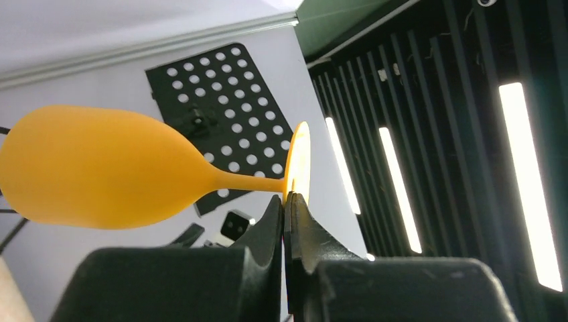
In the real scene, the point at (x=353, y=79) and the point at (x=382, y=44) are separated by 0.5m, point to point.
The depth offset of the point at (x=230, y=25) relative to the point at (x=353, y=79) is -1.8m.
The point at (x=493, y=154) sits 1.7m from the camera.
